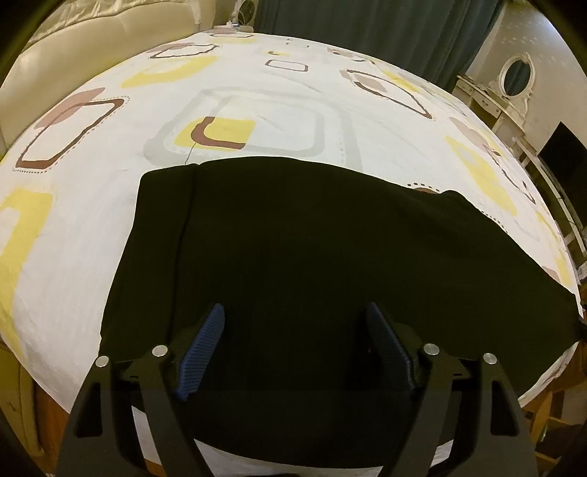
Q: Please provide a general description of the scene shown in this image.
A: A dark piece of fabric lies spread across a bed covered with a white sheet patterned in yellow, brown and grey shapes. Two dark gripper fingers with bluish pads extend into the lower part of the view. A cream padded headboard, a dark curtain and light-coloured furniture with an oval mirror are visible in the background.
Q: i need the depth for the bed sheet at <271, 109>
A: ~10.6 inches
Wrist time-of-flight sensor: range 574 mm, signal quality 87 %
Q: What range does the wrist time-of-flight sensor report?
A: 574 mm
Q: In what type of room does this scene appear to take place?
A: The scene appears to take place in a bedroom.
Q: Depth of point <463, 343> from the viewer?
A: ~4.7 inches
